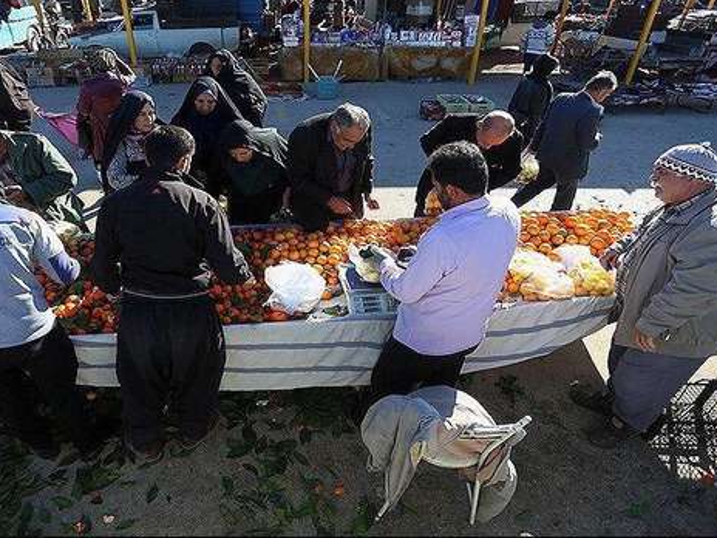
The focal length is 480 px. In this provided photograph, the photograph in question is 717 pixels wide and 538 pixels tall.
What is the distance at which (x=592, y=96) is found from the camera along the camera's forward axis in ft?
16.5

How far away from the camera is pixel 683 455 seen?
3521 millimetres

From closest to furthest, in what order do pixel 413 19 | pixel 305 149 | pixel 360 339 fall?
pixel 360 339 < pixel 305 149 < pixel 413 19

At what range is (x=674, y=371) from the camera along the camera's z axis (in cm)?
321

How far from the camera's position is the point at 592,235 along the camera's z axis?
4036 millimetres

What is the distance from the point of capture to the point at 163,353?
8.45 feet

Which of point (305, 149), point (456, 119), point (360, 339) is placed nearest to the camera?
point (360, 339)

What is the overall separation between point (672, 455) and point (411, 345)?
2.15 m

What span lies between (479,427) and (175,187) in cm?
185

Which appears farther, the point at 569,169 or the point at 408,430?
the point at 569,169

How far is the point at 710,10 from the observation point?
60.2 ft

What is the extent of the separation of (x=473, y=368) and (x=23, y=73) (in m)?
12.7

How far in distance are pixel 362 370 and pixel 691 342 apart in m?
1.94

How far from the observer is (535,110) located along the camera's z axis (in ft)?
20.7

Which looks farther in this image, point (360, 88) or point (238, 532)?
point (360, 88)

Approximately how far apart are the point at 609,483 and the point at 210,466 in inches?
103

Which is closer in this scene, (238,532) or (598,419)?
(238,532)

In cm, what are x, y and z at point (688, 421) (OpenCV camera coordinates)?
(227, 105, 358)

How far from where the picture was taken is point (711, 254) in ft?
8.84

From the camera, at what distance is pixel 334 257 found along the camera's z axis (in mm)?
3478

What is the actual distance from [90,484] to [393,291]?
2.27 metres

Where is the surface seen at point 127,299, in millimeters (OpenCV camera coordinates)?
(-1263, 164, 2545)

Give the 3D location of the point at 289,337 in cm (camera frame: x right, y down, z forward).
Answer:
(-44, 43, 300)
